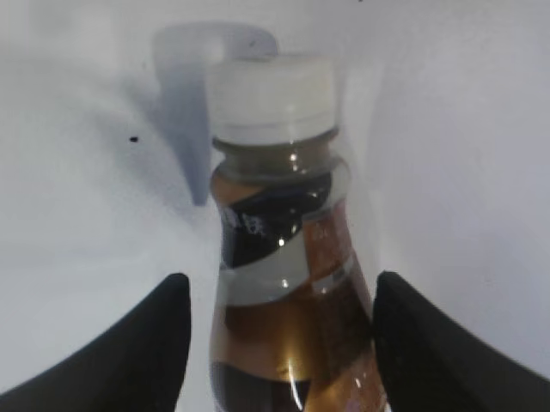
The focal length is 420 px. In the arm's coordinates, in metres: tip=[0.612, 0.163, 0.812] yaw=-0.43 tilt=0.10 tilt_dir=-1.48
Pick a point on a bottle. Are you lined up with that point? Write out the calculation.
Bottle: at (290, 342)
Spot straight below the gripper: (283, 303)
Error right in the image ≈ 0.001 m
Error up in the image ≈ 0.003 m
Image right, in the arm's axes = (cos(yaw), sin(yaw)) = (cos(-0.43), sin(-0.43)) = (0.909, -0.417)
Image up, in the arm's axes = (-sin(yaw), cos(yaw)) = (0.417, 0.909)
Move = error right · image right + error up · image up = 0.001 · (0.909, -0.417) + 0.003 · (0.417, 0.909) = (0.002, 0.002) m
Goal = tip + move = (0.612, 0.163) + (0.002, 0.002) = (0.614, 0.165) m
Length of the move = √(0.002² + 0.002²) = 0.003 m
Lined up (within 0.02 m)? 0.003 < 0.02, so yes
